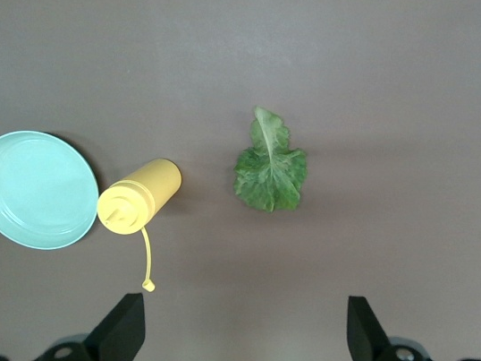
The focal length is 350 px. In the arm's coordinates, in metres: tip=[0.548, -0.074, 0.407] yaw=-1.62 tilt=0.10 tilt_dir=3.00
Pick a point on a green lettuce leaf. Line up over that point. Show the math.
Green lettuce leaf: pixel (271, 171)
Where the gripper would land: (265, 161)
Offset right in the picture ≈ 0.010 m
Offset up in the picture ≈ -0.018 m
Picture right, in the arm's axes = (cos(yaw), sin(yaw)) = (cos(-1.62), sin(-1.62)) = (-0.049, -0.999)
Picture up, in the arm's axes = (-sin(yaw), cos(yaw)) = (0.999, -0.049)
Move = offset right × picture right + offset up × picture up = 0.010 × (-0.049, -0.999) + (-0.018) × (0.999, -0.049) = (-0.018, -0.009) m
Goal = tip + move = (0.548, -0.074) + (-0.018, -0.009) = (0.530, -0.083) m
Length of the move = √((-0.018)² + (-0.009)²) = 0.02012 m
Already lined up (within 0.02 m)? 0.02012 ≥ 0.02, so no
